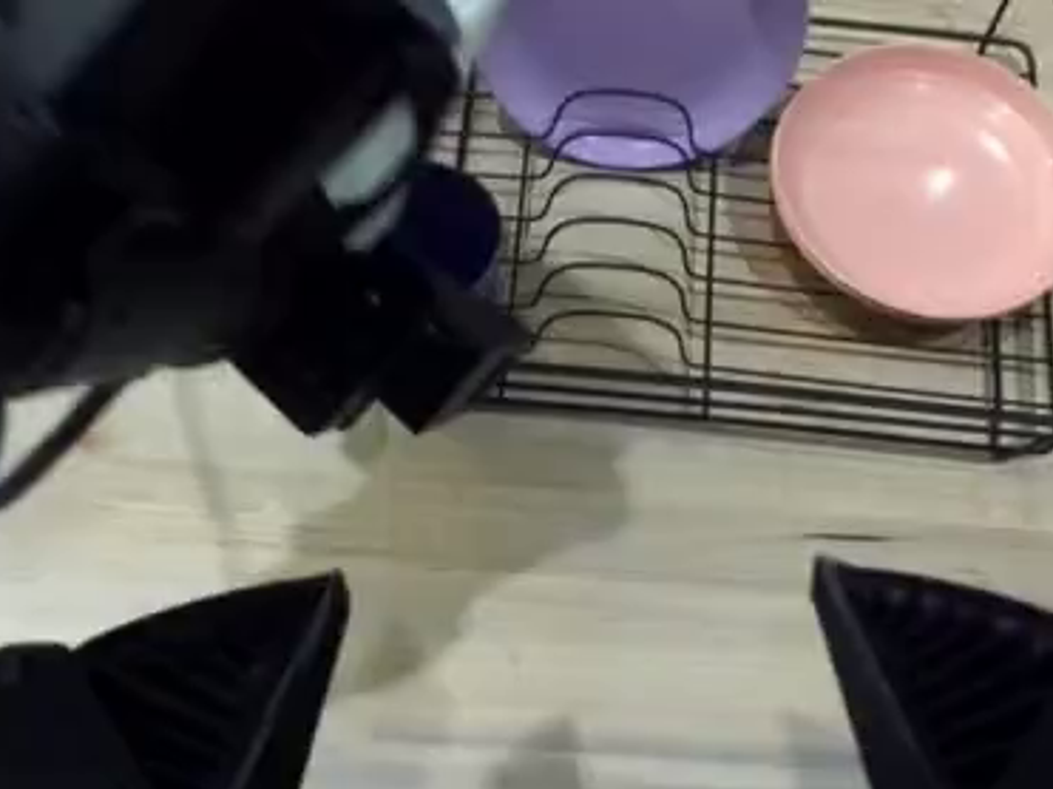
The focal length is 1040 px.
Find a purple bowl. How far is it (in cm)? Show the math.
Location: (640, 80)
Opposite edges: (489, 85), (787, 85)
Span in the image = 787 - 489 = 298 px
True span ~ 16.2 cm
Depth = focal length * true span / span in the image = 1040 * 16.2 / 298 = 56.5 cm
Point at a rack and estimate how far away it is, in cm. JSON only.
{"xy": [688, 324], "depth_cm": 58.1}
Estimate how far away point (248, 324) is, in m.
0.272
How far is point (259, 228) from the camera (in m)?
0.224
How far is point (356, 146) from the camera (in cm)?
22.2
